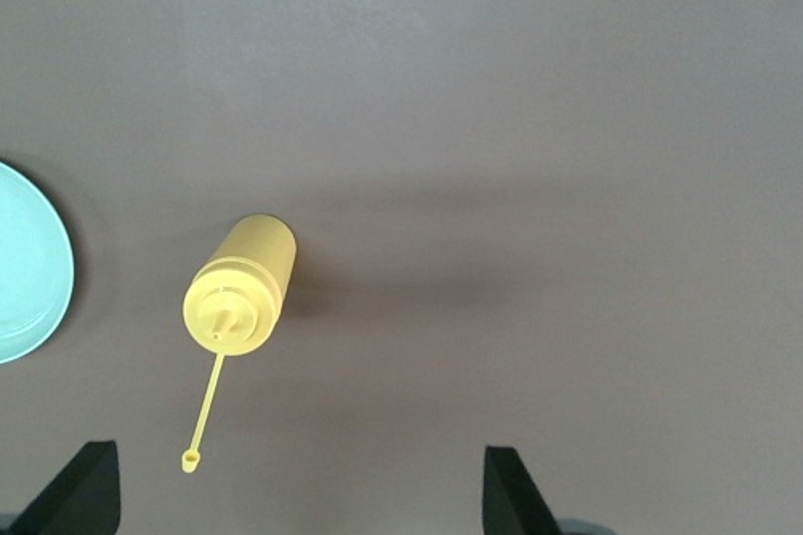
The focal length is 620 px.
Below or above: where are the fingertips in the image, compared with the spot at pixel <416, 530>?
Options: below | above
above
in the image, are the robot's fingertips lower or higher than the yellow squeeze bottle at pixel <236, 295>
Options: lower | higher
lower
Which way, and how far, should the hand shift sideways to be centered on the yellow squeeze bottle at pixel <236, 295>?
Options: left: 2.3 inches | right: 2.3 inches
left: 2.3 inches
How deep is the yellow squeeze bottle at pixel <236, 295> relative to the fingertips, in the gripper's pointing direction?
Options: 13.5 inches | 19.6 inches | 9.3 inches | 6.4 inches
9.3 inches
